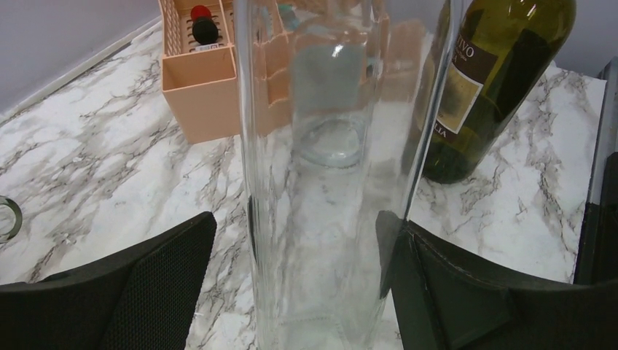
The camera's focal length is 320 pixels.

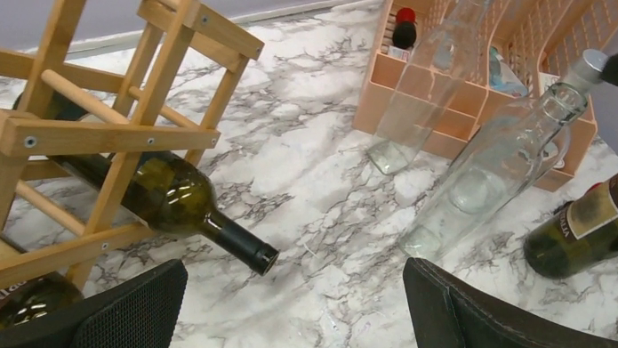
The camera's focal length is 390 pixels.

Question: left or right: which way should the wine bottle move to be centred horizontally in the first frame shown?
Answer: left

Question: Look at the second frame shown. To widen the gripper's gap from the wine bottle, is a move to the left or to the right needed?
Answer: right

